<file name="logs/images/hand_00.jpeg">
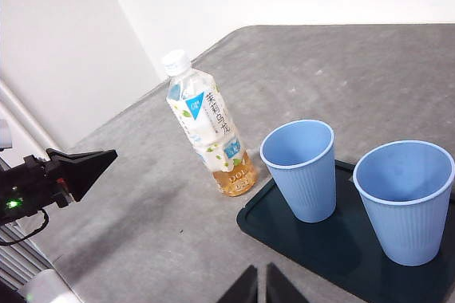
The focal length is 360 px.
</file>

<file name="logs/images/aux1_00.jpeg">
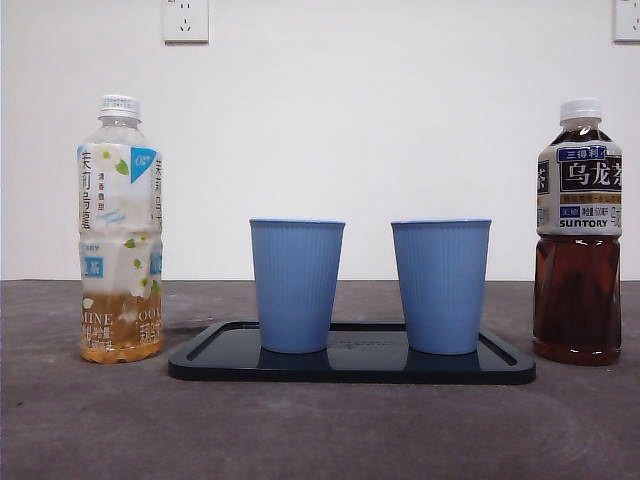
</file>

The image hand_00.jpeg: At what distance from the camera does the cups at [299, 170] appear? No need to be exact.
About 36 centimetres.

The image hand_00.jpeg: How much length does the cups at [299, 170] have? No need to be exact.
About 12 centimetres.

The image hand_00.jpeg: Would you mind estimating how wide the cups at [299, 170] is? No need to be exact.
About 7 centimetres.

